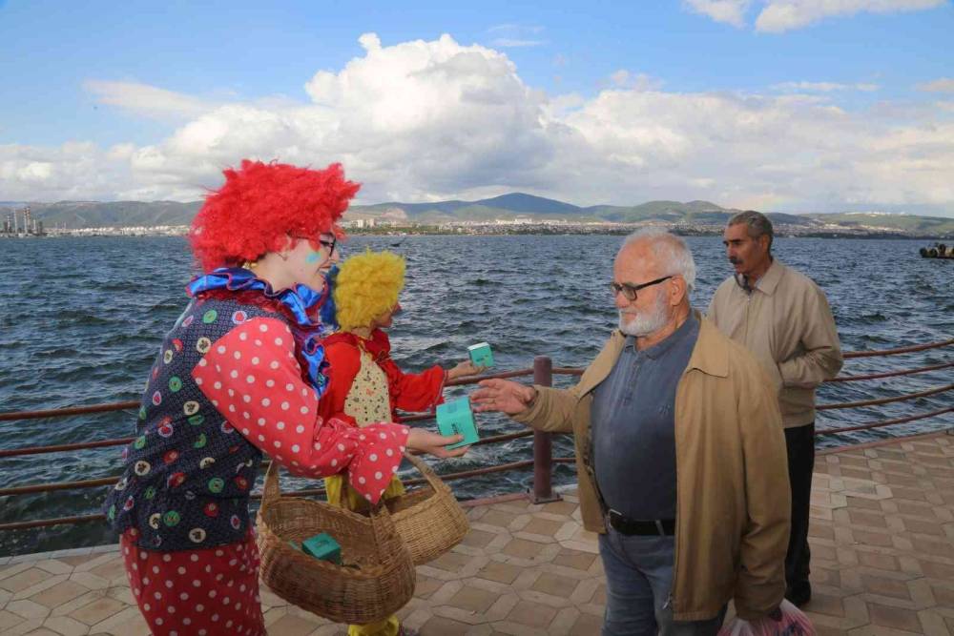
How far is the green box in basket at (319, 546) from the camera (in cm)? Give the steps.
Edge pixels: (301, 542), (341, 551)
Real span ≈ 15.1 cm
Span in the image = √((341 - 301)² + (551 - 542)²) = 41 px
Focal length ≈ 650 px
Depth = focal length · real span / span in the image = 650 · 15.1 / 41 = 239.4 cm
